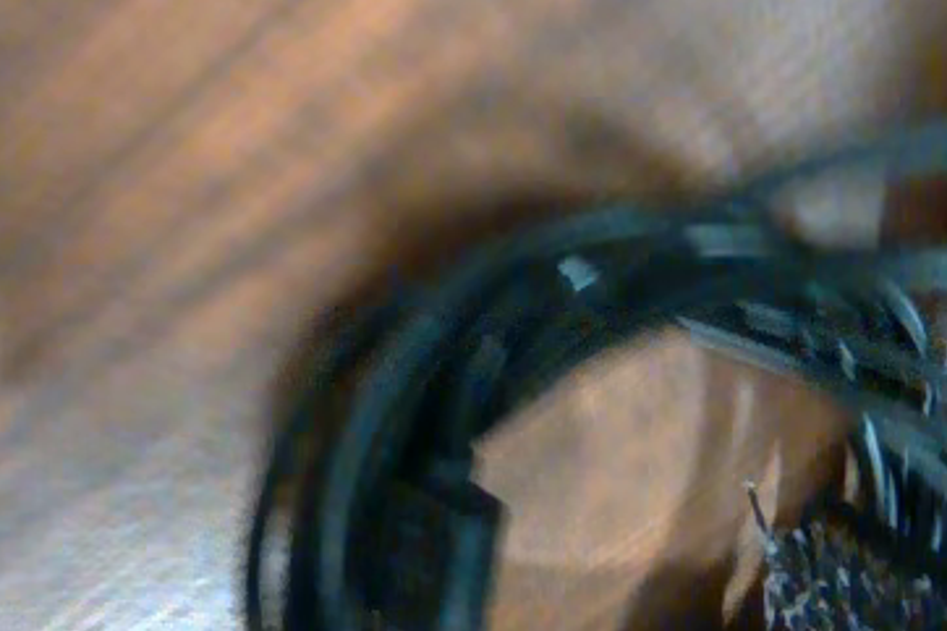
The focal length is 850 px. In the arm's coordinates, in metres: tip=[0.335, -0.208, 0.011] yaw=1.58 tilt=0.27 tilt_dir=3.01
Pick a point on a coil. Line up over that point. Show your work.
Coil: at (660, 299)
Where the gripper would land: (389, 509)
Gap right in the picture ≈ 0.032 m
Gap up in the picture ≈ 0.024 m
Picture right, in the arm's axes = (cos(yaw), sin(yaw)) = (cos(1.58), sin(1.58)) = (-0.009, 1.000)
Picture up, in the arm's axes = (-sin(yaw), cos(yaw)) = (-1.000, -0.009)
Move = gap right · picture right + gap up · picture up = 0.032 · (-0.009, 1.000) + 0.024 · (-1.000, -0.009) = (-0.024, 0.032) m
New position = tip + move = (0.335, -0.208) + (-0.024, 0.032) = (0.311, -0.176) m
Distance to move = √((-0.024)² + 0.032²) = 0.040 m
Lined up already (within 0.02 m)? 0.040 ≥ 0.02, so no
